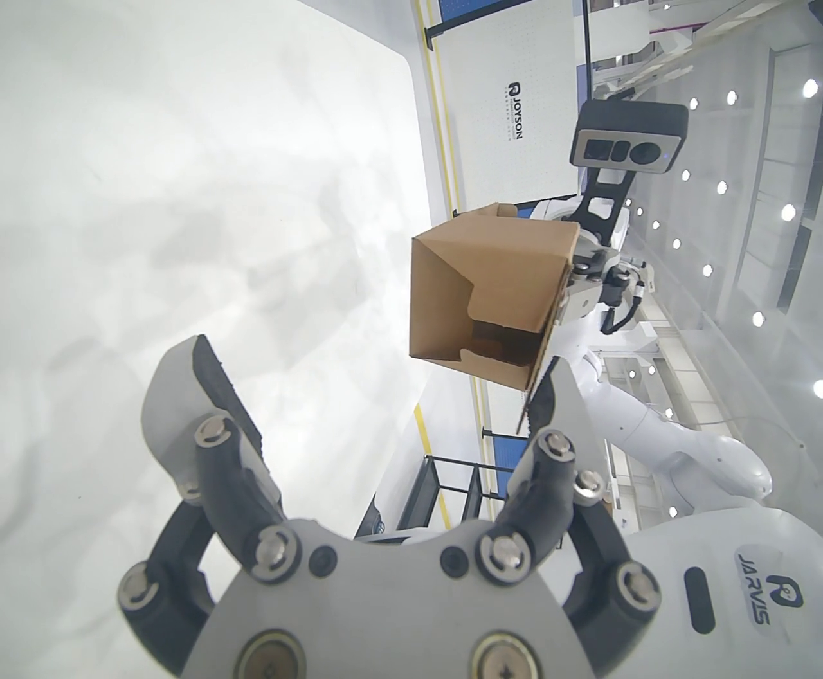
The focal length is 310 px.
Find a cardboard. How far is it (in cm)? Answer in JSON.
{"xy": [490, 276], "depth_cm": 16.0}
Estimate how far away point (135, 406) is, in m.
0.18
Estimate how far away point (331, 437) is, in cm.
36.5
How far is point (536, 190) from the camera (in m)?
2.58
